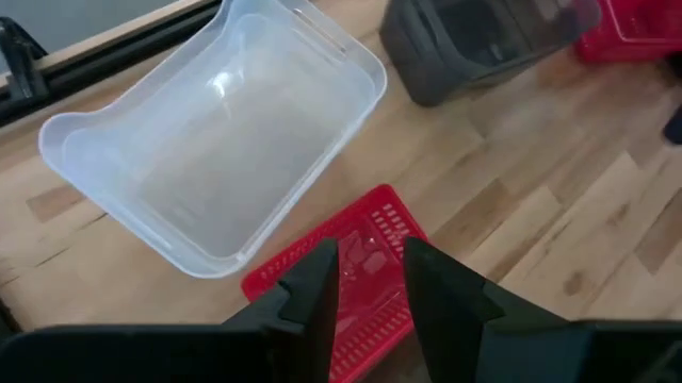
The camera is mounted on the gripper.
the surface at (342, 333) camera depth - 327 mm
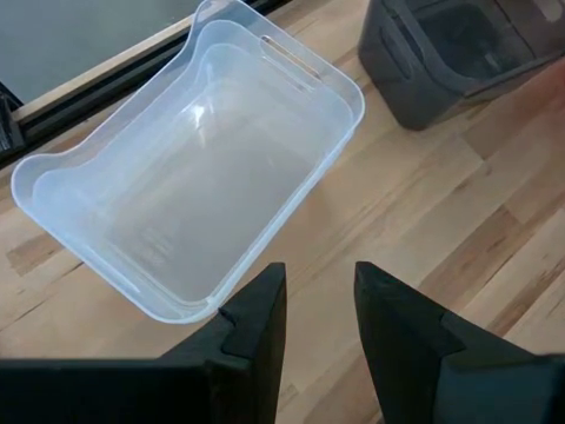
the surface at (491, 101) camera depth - 418 mm
